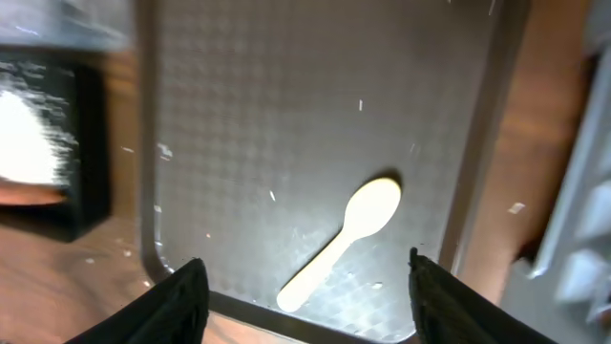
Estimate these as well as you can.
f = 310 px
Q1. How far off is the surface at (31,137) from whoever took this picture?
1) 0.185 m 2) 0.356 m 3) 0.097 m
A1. 2)

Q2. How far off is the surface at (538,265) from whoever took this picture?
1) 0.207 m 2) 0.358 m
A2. 1)

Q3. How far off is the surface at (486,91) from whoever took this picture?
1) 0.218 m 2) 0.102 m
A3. 1)

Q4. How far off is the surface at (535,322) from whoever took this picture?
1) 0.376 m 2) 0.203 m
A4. 2)

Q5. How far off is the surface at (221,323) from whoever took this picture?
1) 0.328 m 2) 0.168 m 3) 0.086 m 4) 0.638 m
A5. 1)

